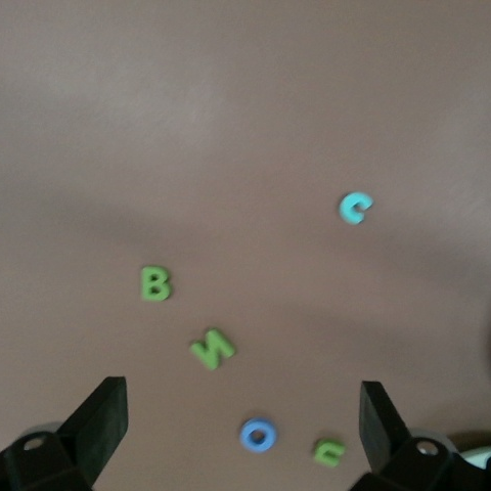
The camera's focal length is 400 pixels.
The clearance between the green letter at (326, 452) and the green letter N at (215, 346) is 0.127 m.
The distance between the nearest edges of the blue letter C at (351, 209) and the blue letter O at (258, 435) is 0.210 m.
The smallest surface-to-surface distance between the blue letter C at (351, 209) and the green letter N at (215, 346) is 0.154 m.
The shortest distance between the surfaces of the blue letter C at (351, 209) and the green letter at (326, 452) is 0.217 m.
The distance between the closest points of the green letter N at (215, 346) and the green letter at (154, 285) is 0.050 m.
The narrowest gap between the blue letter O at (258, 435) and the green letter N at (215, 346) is 0.065 m.
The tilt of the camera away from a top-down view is 12°.
